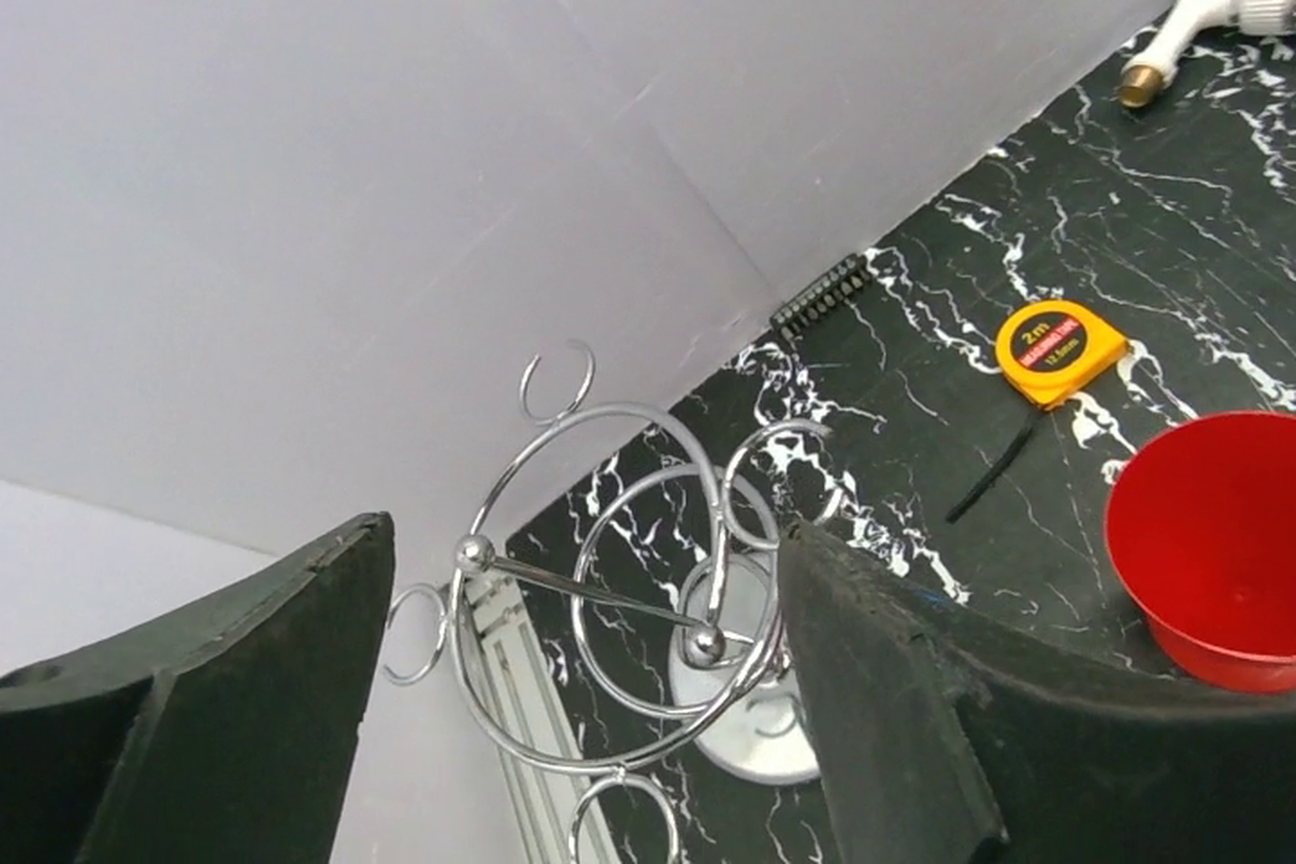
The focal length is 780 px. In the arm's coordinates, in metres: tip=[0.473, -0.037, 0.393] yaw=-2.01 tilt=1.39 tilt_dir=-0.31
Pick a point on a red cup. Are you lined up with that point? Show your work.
Red cup: pixel (1241, 495)
Spot straight below the gripper: (969, 726)
Offset right in the picture ~ 0.134 m
Offset up in the picture ~ 0.064 m
Picture right, in the arm's axes = (cos(yaw), sin(yaw)) = (cos(-2.01), sin(-2.01)) = (-0.425, -0.905)
Picture up, in the arm's axes = (-sin(yaw), cos(yaw)) = (0.905, -0.425)
Move = offset right * picture right + offset up * picture up = 0.134 * (-0.425, -0.905) + 0.064 * (0.905, -0.425) = (0.001, -0.148) m
Target = tip + move = (0.473, -0.037) + (0.001, -0.148) = (0.474, -0.185) m
Distance to move = sqrt(0.001**2 + (-0.148)**2) = 0.148 m
Lined up (within 0.02 m)? 0.148 >= 0.02, so no
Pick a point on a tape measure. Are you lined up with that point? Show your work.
Tape measure: pixel (1061, 346)
Spot straight below the gripper: (969, 726)
Offset right in the picture ~ 0.096 m
Offset up in the picture ~ 0.200 m
Picture right, in the arm's axes = (cos(yaw), sin(yaw)) = (cos(-2.01), sin(-2.01)) = (-0.425, -0.905)
Picture up, in the arm's axes = (-sin(yaw), cos(yaw)) = (0.905, -0.425)
Move = offset right * picture right + offset up * picture up = 0.096 * (-0.425, -0.905) + 0.200 * (0.905, -0.425) = (0.140, -0.172) m
Target = tip + move = (0.473, -0.037) + (0.140, -0.172) = (0.613, -0.209) m
Distance to move = sqrt(0.140**2 + (-0.172)**2) = 0.222 m
Lined up (within 0.02 m)? 0.222 >= 0.02, so no
